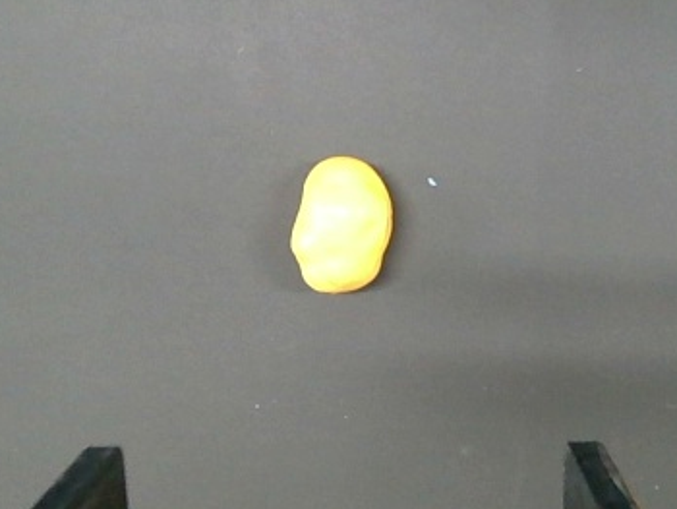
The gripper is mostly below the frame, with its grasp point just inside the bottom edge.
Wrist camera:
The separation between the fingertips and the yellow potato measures thirty-four centimetres.
